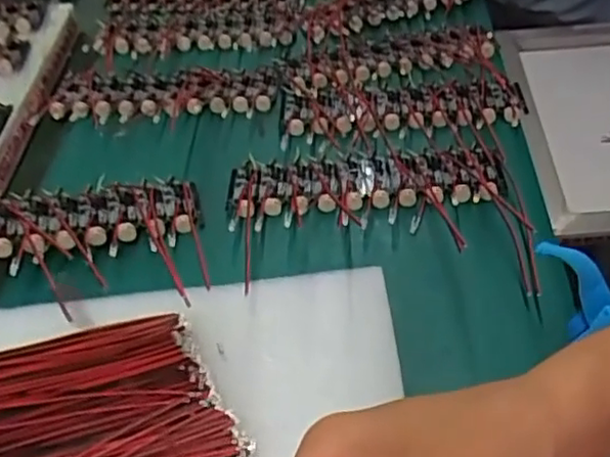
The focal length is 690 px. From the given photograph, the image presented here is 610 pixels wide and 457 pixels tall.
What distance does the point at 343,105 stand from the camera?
46.5cm

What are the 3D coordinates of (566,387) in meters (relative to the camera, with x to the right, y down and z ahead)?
(0.080, 0.049, 0.199)

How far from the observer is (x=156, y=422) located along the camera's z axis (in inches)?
11.40

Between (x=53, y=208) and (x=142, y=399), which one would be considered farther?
(x=53, y=208)

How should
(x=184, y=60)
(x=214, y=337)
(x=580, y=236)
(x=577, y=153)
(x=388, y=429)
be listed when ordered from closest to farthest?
1. (x=388, y=429)
2. (x=214, y=337)
3. (x=184, y=60)
4. (x=580, y=236)
5. (x=577, y=153)

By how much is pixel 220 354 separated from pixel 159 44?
1.056ft

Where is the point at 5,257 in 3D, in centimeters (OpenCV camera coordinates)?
(-15.8, 1.6, 38.5)

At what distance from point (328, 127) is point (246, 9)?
196 mm

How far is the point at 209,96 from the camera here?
19.55 inches

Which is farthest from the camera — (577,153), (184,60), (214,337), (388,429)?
(577,153)

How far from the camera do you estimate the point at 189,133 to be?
0.483m

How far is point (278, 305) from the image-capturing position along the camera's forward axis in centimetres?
34.9

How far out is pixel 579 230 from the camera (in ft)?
2.281

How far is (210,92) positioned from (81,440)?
0.279 metres

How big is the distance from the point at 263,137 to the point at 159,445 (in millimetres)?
236

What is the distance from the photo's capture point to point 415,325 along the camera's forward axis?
13.25 inches

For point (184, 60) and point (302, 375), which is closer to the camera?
point (302, 375)

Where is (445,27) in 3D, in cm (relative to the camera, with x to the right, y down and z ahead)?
(10.9, -15.4, 52.7)

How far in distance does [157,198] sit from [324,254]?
0.112m

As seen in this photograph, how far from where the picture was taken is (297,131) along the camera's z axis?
461 millimetres

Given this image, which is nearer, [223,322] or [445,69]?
[223,322]

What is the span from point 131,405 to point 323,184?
179 mm

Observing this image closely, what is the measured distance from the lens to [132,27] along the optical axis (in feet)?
1.935
